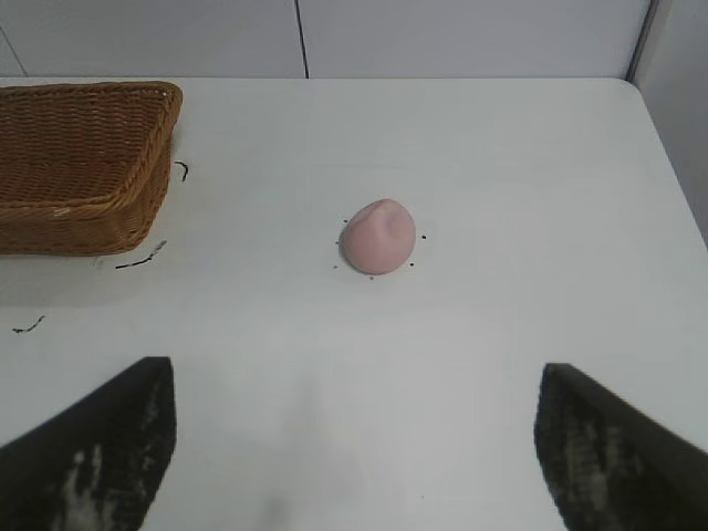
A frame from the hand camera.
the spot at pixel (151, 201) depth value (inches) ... 20.6
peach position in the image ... (378, 235)
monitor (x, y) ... not visible
